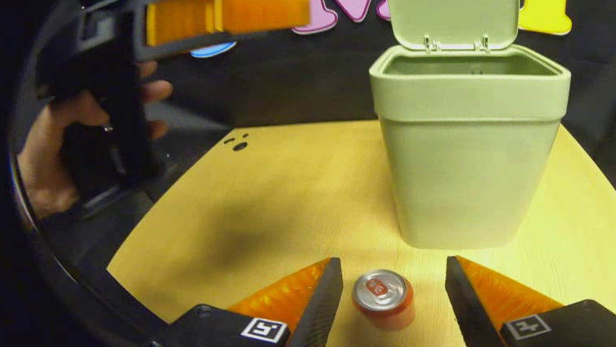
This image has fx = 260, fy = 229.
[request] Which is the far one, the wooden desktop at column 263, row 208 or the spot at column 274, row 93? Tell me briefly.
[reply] That's the spot at column 274, row 93.
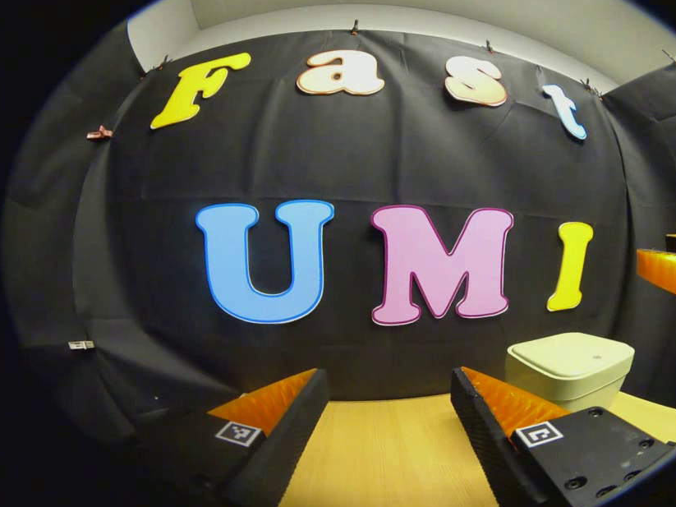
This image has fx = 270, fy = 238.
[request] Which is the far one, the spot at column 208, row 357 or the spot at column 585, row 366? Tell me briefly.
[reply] That's the spot at column 208, row 357.
